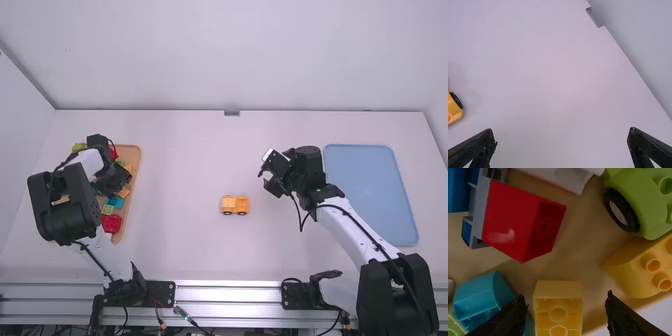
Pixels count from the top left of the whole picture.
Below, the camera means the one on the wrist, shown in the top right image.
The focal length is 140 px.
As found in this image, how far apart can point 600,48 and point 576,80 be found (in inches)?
5.08

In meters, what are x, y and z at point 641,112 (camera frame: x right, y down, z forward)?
(0.210, 0.071, 0.354)

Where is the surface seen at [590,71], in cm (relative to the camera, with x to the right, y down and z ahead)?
(7.2, -3.3, 32.3)

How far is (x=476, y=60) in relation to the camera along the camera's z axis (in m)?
0.226

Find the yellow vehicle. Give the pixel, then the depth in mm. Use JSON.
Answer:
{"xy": [453, 109], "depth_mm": 174}

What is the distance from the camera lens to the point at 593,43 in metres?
0.354

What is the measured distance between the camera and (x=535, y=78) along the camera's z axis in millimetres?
260

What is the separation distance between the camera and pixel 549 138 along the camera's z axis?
0.781 feet

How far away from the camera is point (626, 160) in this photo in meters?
0.291

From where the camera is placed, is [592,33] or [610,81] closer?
[610,81]

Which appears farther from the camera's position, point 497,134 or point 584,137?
point 584,137

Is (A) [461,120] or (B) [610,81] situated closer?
(A) [461,120]

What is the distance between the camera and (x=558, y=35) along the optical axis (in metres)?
0.313

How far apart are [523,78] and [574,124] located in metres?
0.131

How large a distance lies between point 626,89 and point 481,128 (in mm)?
331

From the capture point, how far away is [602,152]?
273mm

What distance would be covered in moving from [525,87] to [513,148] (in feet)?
0.331

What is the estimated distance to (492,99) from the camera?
0.219 metres
